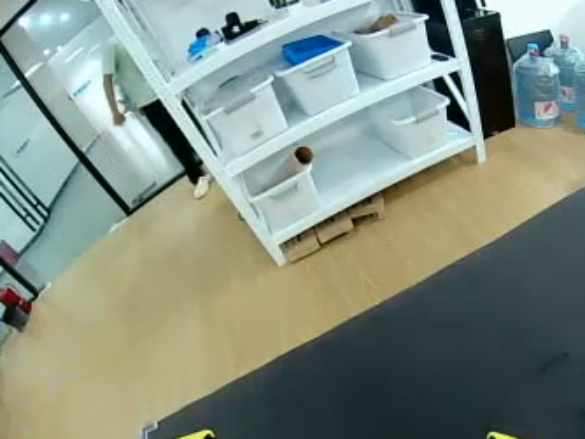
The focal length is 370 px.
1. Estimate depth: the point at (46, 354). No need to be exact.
226 cm.
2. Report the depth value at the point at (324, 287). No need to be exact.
151 cm.
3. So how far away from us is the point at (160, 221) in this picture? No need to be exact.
273 cm.
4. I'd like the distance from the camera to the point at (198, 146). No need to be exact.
134 cm.
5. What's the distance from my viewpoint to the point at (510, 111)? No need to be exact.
172 cm.
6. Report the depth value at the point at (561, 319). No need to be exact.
32 cm.
